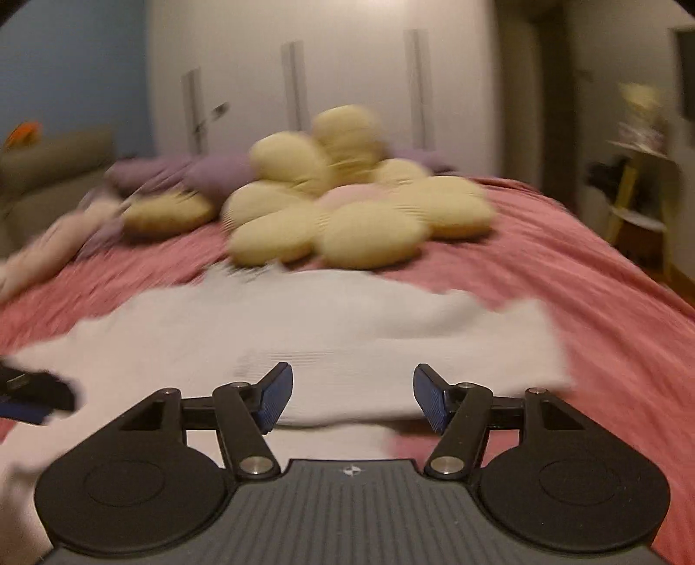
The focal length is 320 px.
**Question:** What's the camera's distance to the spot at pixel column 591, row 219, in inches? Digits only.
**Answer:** 68.7

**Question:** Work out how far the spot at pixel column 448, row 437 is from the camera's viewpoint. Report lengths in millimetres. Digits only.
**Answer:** 66

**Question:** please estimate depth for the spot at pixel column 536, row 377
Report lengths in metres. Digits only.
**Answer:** 0.209

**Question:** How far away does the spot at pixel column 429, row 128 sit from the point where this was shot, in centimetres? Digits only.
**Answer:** 184.8

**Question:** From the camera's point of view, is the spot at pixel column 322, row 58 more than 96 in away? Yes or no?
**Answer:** No.

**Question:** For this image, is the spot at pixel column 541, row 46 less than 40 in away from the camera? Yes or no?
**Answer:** No.

